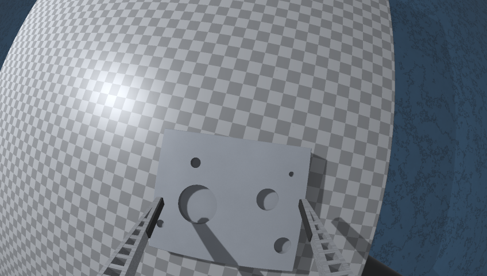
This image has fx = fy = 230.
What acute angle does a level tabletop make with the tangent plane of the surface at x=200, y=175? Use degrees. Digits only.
0
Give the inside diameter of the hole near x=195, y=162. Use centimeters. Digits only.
1
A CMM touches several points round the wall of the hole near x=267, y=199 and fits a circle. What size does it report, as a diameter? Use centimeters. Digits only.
2
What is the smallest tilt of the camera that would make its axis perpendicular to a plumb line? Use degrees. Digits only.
80
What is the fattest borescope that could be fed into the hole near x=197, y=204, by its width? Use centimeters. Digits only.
4
